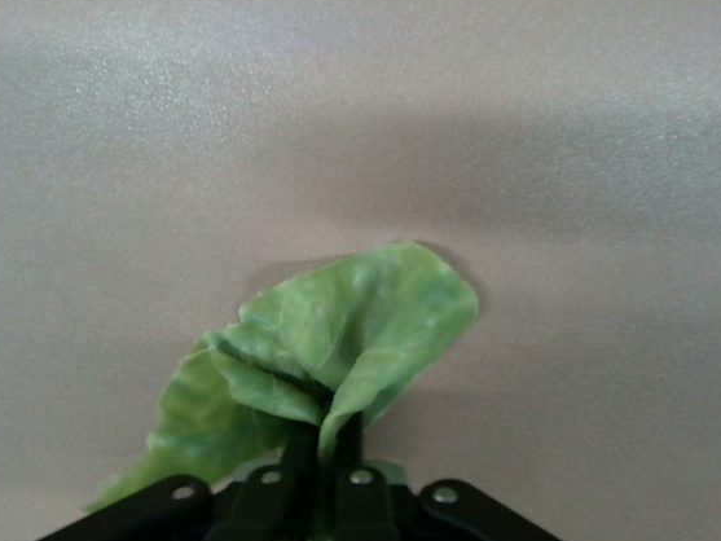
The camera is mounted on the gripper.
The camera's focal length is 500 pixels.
point-to-point distance the green leaf seen at (332, 351)–point (119, 126):
0.085 m
sensor-to-green leaf seen at (332, 351) distance:
0.138 m
point (167, 290) to point (82, 483) dist:
0.078 m
camera range gap point (189, 268) over point (148, 495):
0.036 m
